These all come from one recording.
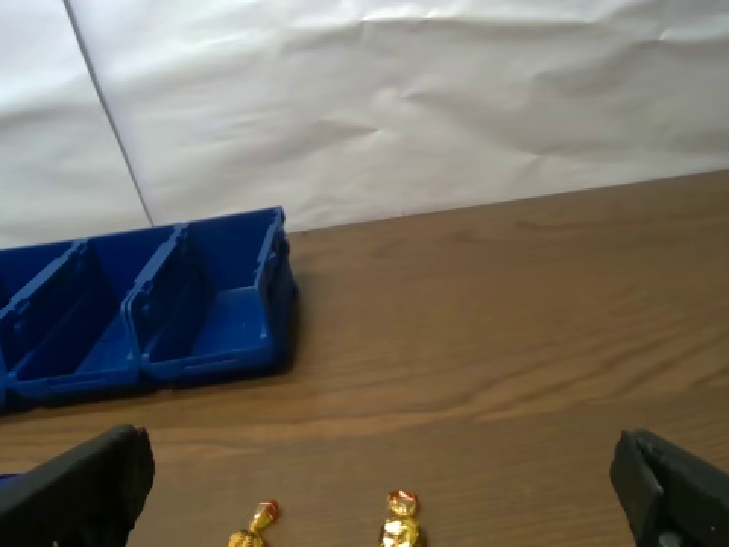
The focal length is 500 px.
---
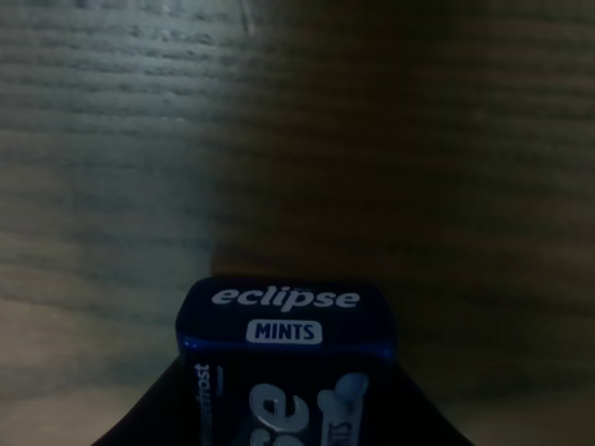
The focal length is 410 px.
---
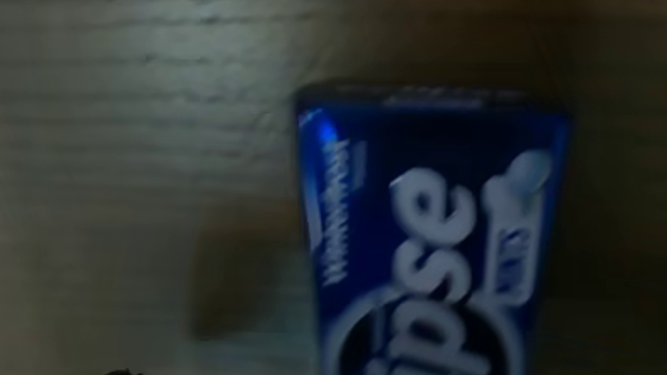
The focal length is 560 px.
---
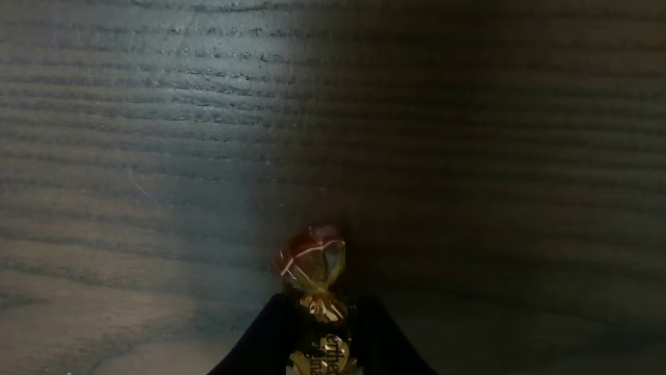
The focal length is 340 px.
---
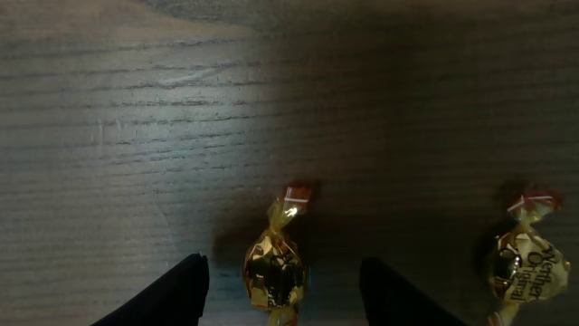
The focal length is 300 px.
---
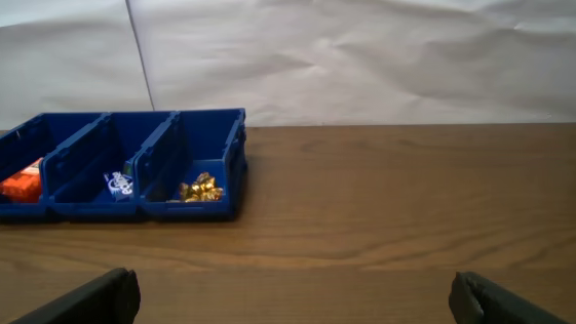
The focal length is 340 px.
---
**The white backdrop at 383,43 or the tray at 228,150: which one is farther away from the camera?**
The white backdrop lies farther out.

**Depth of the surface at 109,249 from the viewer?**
Depth: 356 millimeters.

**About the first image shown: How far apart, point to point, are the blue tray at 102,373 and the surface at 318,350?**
Roughly 161 millimeters in a straight line.

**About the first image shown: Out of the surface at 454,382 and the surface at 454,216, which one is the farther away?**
Looks like the surface at 454,216.

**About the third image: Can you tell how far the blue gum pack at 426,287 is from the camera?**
Close to 75 millimeters.

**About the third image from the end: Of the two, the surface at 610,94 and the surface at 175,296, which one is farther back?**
The surface at 175,296, I'd say.

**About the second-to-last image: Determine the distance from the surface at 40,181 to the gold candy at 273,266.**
That's roughly 84 millimeters.

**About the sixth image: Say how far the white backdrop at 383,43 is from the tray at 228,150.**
Estimated: 320 millimeters.

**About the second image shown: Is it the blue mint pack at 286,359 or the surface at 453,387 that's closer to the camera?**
Should be the blue mint pack at 286,359.

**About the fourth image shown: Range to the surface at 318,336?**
It's 83 millimeters away.

